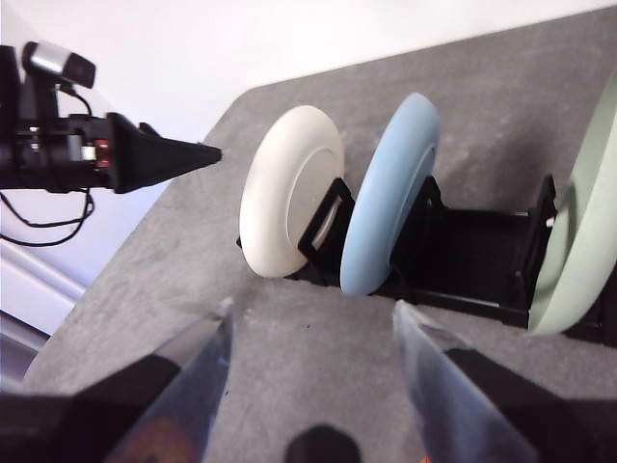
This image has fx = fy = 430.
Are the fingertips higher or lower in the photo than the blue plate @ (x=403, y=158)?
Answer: Lower
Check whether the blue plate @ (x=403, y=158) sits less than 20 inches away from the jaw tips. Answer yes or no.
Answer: Yes
